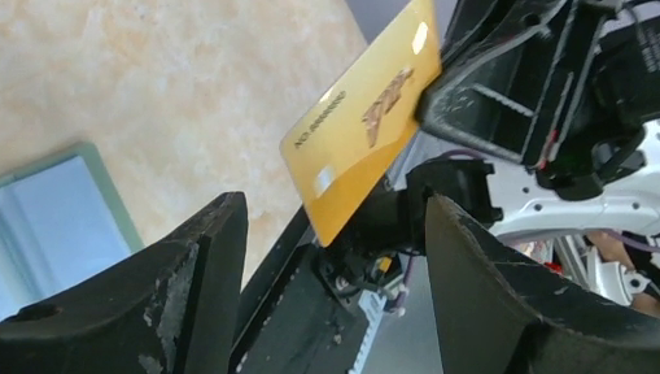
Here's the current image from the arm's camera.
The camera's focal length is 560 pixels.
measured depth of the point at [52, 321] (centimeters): 6.7
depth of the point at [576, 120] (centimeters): 35.3
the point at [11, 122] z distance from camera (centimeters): 33.0
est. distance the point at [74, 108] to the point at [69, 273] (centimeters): 10.9
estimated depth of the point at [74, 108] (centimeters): 36.7
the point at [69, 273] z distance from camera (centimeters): 33.3
